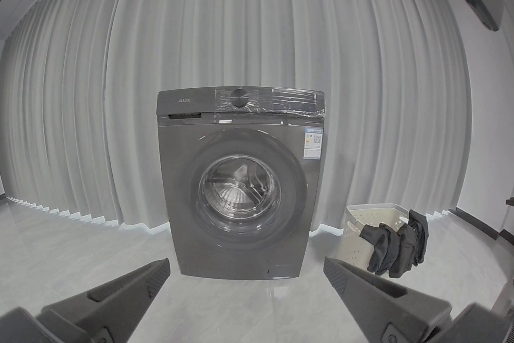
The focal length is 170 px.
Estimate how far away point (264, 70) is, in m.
0.860
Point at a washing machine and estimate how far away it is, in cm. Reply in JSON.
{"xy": [242, 155], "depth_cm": 54.9}
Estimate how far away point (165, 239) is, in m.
1.034
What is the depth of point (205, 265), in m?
0.708
